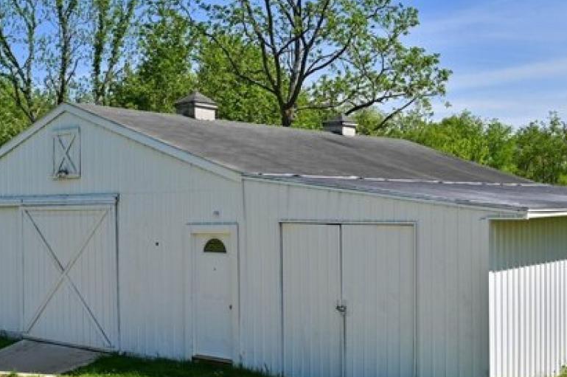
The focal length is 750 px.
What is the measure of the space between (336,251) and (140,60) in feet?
91.3

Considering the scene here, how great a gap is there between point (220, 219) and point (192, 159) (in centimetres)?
109

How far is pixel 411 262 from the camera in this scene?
30.5 feet

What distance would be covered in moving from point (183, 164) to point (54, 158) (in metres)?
3.51

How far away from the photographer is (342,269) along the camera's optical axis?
32.8 feet

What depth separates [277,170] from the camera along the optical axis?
11.9 metres

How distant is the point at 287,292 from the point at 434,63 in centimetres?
2302

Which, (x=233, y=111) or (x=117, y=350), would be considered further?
(x=233, y=111)

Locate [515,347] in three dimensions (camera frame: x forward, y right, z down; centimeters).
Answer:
(905, 287, 197)

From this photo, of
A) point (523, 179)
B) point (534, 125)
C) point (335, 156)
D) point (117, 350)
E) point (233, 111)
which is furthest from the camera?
point (534, 125)

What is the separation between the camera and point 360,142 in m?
19.6

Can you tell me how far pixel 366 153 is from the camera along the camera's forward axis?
17.5 metres

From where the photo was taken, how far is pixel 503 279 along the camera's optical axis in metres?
8.85

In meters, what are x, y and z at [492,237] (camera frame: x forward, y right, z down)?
(8.69, 2.46, 0.57)

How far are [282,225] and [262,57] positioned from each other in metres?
23.5

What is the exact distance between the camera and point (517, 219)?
8.49m

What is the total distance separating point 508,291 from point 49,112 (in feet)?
30.6

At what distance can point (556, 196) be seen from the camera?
12603mm

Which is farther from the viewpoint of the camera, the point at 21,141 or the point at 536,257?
the point at 21,141

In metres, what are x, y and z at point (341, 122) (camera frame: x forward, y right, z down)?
(21.67, 1.67, -1.89)

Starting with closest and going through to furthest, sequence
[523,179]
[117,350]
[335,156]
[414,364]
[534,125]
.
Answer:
[414,364]
[117,350]
[335,156]
[523,179]
[534,125]

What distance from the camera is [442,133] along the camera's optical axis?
149 ft

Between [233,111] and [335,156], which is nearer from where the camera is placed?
[335,156]
